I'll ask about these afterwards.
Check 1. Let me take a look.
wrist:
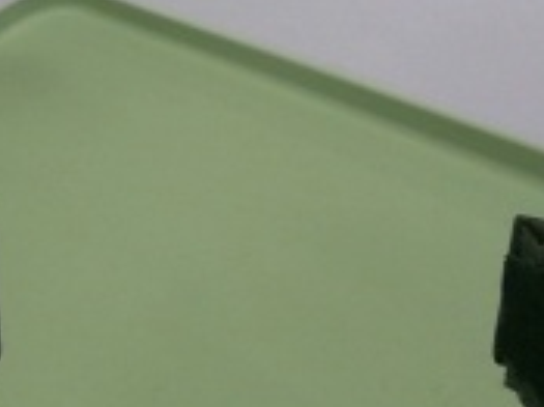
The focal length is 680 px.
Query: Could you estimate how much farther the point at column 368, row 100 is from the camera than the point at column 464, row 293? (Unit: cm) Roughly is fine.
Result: 6 cm
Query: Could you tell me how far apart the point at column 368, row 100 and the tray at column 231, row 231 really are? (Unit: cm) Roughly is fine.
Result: 8 cm
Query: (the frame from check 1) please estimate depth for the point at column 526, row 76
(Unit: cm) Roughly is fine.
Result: 30 cm
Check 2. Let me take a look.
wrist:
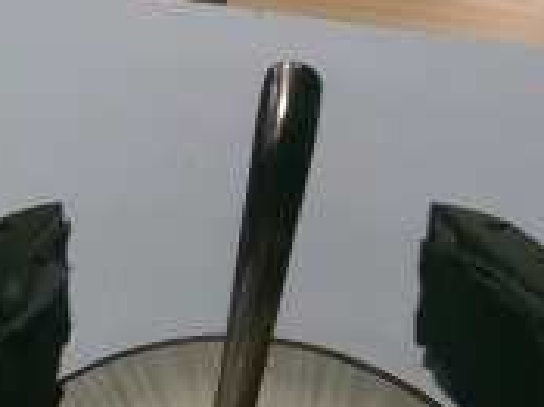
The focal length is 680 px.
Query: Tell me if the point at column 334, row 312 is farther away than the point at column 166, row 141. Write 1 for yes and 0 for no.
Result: 0
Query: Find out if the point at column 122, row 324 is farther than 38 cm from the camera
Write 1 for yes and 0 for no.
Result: 0
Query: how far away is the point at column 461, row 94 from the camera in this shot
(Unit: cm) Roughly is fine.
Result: 27 cm
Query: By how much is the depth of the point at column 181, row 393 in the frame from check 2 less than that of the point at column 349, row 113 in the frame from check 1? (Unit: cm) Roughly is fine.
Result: 10 cm
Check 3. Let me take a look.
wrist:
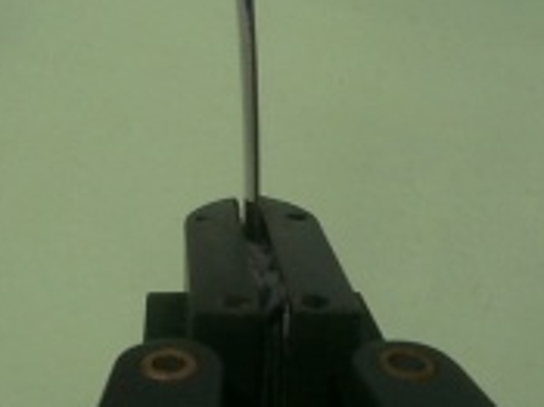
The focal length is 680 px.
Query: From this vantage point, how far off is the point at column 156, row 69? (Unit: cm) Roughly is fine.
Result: 24 cm
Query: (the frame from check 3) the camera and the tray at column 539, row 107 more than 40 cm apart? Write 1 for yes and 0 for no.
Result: 0
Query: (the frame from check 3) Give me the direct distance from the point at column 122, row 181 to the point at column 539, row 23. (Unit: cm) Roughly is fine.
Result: 13 cm
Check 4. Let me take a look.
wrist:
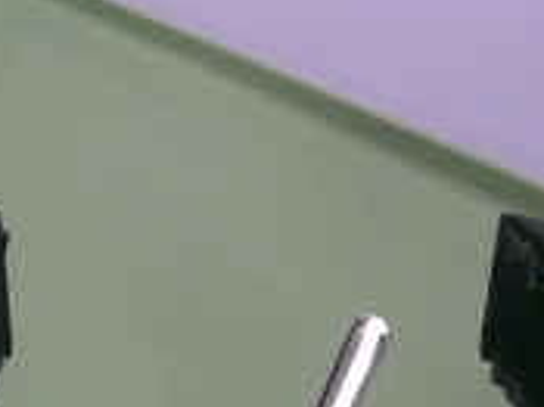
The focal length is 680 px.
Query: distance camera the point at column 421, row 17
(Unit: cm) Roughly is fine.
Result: 29 cm
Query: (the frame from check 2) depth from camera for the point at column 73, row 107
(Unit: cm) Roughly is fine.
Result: 29 cm
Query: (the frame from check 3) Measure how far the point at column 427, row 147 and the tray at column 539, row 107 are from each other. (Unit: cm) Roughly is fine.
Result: 3 cm
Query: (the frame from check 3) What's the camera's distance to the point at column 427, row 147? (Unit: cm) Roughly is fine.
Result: 19 cm
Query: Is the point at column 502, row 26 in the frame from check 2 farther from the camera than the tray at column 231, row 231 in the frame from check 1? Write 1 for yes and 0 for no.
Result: 1
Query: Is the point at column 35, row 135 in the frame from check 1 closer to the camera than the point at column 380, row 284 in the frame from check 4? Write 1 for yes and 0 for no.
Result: 0
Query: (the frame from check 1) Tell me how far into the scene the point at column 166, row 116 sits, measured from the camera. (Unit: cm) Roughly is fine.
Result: 31 cm
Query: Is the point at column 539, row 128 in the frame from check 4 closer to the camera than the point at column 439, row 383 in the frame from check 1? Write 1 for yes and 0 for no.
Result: 0
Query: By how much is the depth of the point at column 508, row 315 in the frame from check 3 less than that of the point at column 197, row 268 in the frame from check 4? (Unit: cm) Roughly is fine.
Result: 6 cm
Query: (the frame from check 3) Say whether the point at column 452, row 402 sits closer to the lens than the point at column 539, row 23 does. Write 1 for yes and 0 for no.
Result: 1
